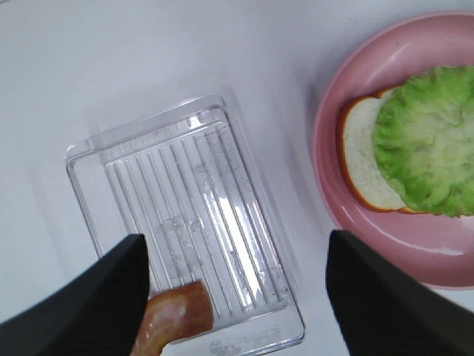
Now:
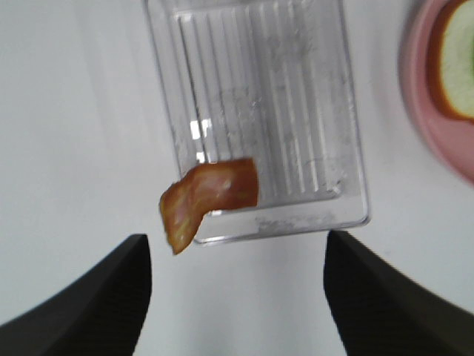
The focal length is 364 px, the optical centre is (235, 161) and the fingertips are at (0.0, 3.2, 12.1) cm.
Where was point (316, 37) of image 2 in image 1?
[235, 158]
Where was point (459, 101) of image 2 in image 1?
[373, 197]
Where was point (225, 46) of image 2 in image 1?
[157, 180]
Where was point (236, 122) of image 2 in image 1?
[180, 248]
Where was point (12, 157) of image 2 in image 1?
out of view
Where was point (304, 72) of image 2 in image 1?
[231, 190]
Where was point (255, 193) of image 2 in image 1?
[209, 315]
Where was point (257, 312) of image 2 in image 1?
out of view
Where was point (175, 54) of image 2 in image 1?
[116, 196]
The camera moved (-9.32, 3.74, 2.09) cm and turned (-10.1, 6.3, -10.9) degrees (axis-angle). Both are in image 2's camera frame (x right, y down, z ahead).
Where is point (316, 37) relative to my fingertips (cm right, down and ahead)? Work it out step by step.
In image 1: (235, 158)
Lens distortion: small
Without the rotation = (235, 158) rotated by (10.1, -6.3, 10.9) degrees = (201, 89)
Shift in x = 201 - 316 = -115 px
Pixels from centre = 201 - 235 = -34 px
Depth = (focal length * move right - pixels from centre * move ahead) / shift = (364 * (-9.32) - (-34) * 2.09) / (-115) = (-3392.48 - (-71.06)) / (-115) = -3321.42 / (-115) = 28.9 cm
Right of the camera = (x - centre x) * depth / focal length = (316 - 235) * 28.9 / 364 = 6.4 cm
Down from the camera = (y - centre y) * depth / focal length = (37 - 161) * 28.9 / 364 = -9.8 cm
From the fingertips = (right, down, depth) - fingertips = (6.4, -9.8, 28.9) - (0.0, 3.2, 12.1) = (6.4, -13.0, 16.8) cm
Between the fingers? no
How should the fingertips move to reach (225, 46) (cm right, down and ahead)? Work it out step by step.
In image 1: (157, 180)
Lens distortion: small
Without the rotation = (157, 180) rotated by (10.1, -6.3, 10.9) degrees = (117, 96)
Shift in x = 117 - 225 = -108 px
Pixels from centre = 117 - 235 = -118 px
Depth = (focal length * move right - pixels from centre * move ahead) / shift = (364 * (-9.32) - (-118) * 2.09) / (-108) = (-3392.48 - (-246.62)) / (-108) = -3145.86 / (-108) = 29.1 cm
Right of the camera = (x - centre x) * depth / focal length = (225 - 235) * 29.1 / 364 = -0.8 cm
Down from the camera = (y - centre y) * depth / focal length = (46 - 161) * 29.1 / 364 = -9.2 cm
From the fingertips = (right, down, depth) - fingertips = (-0.8, -9.2, 29.1) - (0.0, 3.2, 12.1) = (-0.8, -12.4, 17.0) cm
Between the fingers? no
